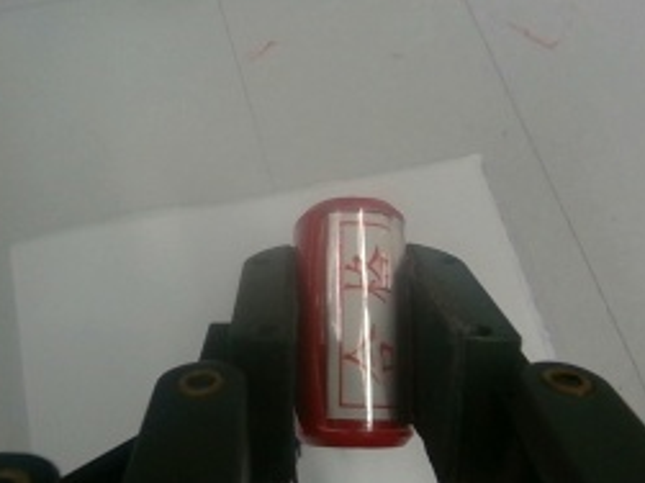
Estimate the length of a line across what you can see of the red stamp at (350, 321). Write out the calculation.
Real span ≈ 4.1 cm
Edge pixels: (348, 198), (354, 445)
Span in the image = sqrt((354 - 348)^2 + (445 - 198)^2) = 247 px
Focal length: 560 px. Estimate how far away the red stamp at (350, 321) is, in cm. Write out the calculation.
Depth = focal length * real span / span in the image = 560 * 4.1 / 247 = 9.3 cm
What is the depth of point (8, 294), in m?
0.169
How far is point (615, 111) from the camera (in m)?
0.199
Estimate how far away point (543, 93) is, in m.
0.201
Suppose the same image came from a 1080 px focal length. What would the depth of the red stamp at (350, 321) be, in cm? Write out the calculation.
Depth = focal length * real span / span in the image = 1080 * 4.1 / 247 = 17.9 cm
